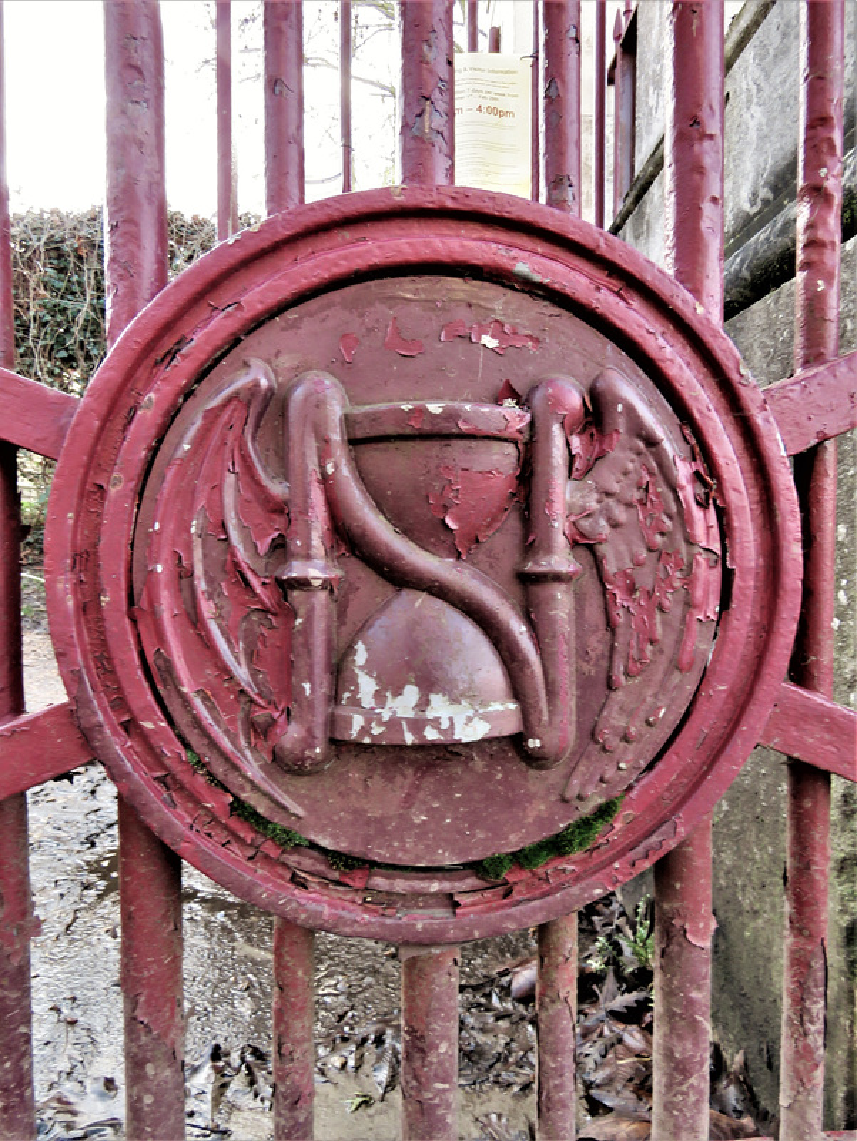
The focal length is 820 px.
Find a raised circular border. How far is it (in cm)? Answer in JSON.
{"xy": [320, 268], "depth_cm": 37.1}
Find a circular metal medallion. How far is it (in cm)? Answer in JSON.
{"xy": [424, 566], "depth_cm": 37.6}
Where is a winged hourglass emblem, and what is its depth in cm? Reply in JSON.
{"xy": [467, 609], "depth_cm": 38.1}
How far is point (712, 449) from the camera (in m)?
0.393
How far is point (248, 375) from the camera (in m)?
0.375
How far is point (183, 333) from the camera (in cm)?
37.7
